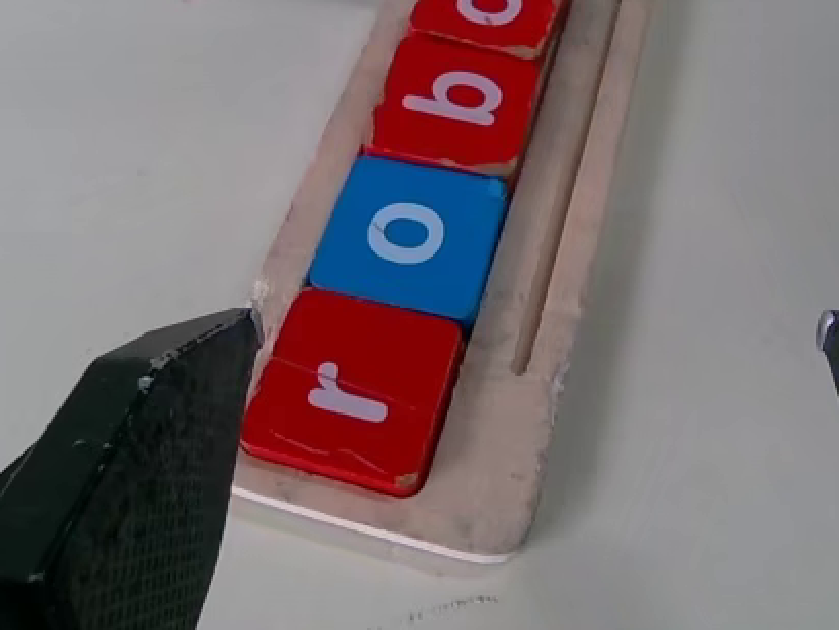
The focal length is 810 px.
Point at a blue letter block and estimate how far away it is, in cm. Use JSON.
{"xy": [409, 243], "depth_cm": 15.1}
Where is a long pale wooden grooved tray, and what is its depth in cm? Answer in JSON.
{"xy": [472, 516], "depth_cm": 13.3}
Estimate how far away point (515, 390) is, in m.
0.142
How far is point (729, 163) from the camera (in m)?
0.168
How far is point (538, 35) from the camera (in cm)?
17.6
